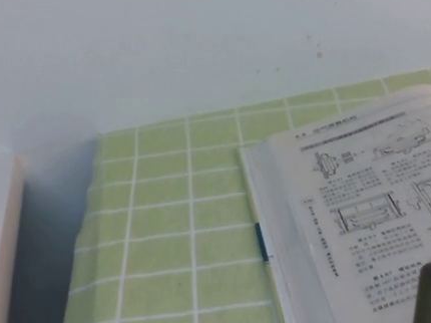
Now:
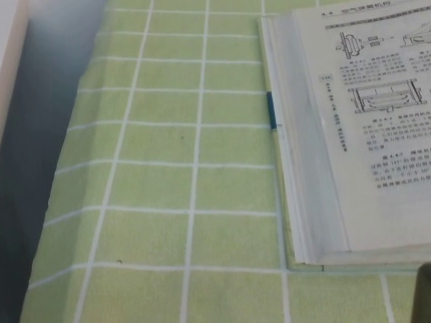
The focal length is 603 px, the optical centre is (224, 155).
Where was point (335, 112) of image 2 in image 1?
[321, 236]
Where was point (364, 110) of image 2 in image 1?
[348, 230]
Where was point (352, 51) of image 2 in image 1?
[328, 170]
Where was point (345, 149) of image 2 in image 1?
[336, 274]
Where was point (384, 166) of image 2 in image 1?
[376, 287]
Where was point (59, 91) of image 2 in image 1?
[60, 243]
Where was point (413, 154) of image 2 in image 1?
[401, 271]
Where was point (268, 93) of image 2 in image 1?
[256, 224]
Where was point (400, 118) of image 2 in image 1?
[383, 234]
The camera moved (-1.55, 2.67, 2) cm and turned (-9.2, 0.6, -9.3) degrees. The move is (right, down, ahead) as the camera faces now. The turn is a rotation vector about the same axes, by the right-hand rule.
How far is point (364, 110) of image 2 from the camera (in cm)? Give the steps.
Same point in image 1: (348, 230)
Lens distortion: small
Without the rotation = (348, 230) rotated by (9.2, -0.6, 9.3) degrees = (335, 151)
Shift in y = 151 - 110 = 41 px
Pixels from centre = 151 - 155 = -4 px
Depth = (focal length × move down - pixels from centre × move ahead) / shift = (603 × 2.67 - (-4) × 2) / 41 = (1610.01 - (-8)) / 41 = 1618.01 / 41 = 39.5 cm
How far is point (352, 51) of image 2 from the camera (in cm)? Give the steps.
Same point in image 1: (328, 170)
Lens distortion: small
Without the rotation = (328, 170) rotated by (9.2, -0.6, 9.3) degrees = (326, 89)
Shift in y = 89 - 51 = 38 px
Pixels from centre = 89 - 155 = -66 px
Depth = (focal length × move down - pixels from centre × move ahead) / shift = (603 × 2.67 - (-66) × 2) / 38 = (1610.01 - (-132)) / 38 = 1742.01 / 38 = 45.8 cm
